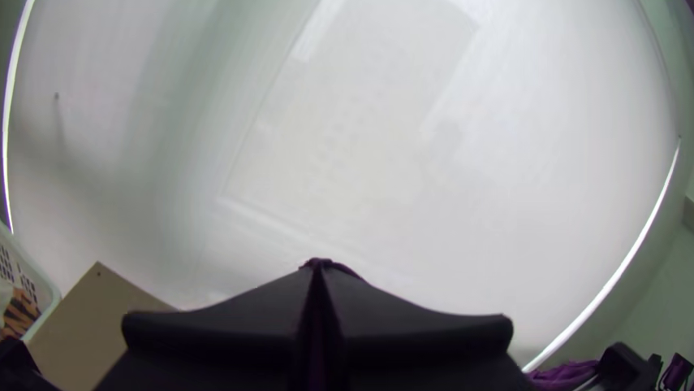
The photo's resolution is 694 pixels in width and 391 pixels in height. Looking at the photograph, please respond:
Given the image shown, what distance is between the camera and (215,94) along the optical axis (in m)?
0.325

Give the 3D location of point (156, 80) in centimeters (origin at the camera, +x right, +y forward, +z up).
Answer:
(-26.2, 30.2, 16.6)

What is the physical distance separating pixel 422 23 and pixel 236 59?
25.0 cm

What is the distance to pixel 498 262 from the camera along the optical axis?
1.636ft

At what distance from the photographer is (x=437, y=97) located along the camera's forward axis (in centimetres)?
35.8

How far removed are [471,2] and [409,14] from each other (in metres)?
0.105

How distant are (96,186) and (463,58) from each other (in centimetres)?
63.5

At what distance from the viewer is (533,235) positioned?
48.2 centimetres

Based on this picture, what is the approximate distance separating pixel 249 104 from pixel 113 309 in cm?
42.2

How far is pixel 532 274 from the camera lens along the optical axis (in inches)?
20.90

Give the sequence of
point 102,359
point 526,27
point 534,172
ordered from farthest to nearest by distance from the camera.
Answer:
point 534,172, point 526,27, point 102,359

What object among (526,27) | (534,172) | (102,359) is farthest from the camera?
(534,172)

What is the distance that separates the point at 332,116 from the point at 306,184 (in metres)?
0.103

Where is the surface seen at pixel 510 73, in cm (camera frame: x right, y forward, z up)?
(25.6, 35.0, 18.5)

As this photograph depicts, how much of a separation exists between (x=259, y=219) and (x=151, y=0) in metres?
0.379

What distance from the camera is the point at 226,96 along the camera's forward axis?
32.8 centimetres

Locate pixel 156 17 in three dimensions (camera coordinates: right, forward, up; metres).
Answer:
(-0.256, 0.263, 0.254)

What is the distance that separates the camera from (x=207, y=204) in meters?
0.389

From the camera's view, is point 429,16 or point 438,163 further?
point 438,163

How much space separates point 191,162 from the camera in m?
0.359

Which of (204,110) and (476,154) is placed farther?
(476,154)

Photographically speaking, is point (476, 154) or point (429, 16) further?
point (476, 154)

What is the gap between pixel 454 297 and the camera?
523mm
